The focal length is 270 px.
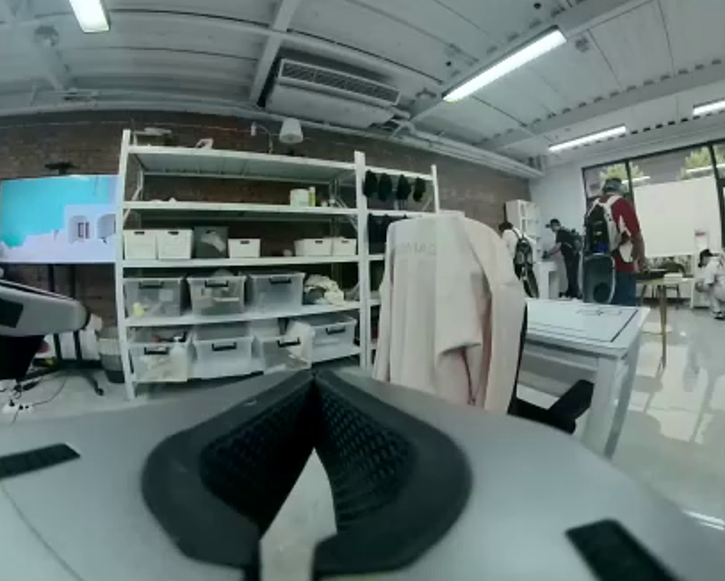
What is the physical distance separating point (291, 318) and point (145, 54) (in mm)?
2794

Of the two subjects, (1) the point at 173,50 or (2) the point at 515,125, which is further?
(2) the point at 515,125

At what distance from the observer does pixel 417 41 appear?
1.765m

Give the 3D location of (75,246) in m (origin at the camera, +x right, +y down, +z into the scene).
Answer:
(-2.514, -0.265, 1.575)

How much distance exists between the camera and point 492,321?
51.2 centimetres

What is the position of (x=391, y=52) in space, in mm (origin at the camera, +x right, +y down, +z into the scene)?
(345, -2161, 1911)

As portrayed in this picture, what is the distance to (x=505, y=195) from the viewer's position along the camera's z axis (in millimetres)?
4735

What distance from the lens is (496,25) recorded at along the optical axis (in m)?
1.511

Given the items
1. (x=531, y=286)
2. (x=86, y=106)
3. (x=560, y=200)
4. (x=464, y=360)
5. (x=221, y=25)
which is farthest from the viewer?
(x=560, y=200)

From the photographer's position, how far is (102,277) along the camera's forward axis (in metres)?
1.809

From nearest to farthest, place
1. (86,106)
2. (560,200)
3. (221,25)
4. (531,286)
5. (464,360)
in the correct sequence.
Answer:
(464,360) → (221,25) → (86,106) → (531,286) → (560,200)

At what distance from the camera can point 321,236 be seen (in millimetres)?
2860

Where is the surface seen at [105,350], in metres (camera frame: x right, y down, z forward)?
(-1.950, 0.568, 1.564)

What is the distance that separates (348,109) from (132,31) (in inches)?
85.96

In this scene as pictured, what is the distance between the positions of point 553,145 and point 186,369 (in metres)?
5.474

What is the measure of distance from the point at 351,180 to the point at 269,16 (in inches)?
70.65

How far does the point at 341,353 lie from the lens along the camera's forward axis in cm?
239.2

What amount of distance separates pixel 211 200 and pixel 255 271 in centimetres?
86.0

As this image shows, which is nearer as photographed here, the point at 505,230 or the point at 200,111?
the point at 200,111

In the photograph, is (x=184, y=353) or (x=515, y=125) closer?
(x=184, y=353)

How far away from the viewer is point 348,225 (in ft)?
9.760

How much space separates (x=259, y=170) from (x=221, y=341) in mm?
1538

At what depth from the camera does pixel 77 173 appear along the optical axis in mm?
1506
